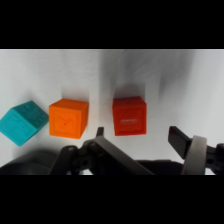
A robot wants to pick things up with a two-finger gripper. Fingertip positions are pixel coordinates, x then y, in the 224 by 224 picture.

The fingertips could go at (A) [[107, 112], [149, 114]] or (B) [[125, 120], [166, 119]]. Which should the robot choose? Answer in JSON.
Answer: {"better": "A", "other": "finger_hits_object"}

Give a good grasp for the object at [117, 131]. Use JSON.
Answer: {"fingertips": [[107, 116], [149, 113]]}

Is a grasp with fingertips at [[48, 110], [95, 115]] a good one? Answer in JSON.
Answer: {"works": true}

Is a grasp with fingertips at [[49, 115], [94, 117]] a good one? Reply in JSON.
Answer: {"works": true}

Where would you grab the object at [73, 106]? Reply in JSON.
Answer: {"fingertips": [[53, 100], [91, 117]]}

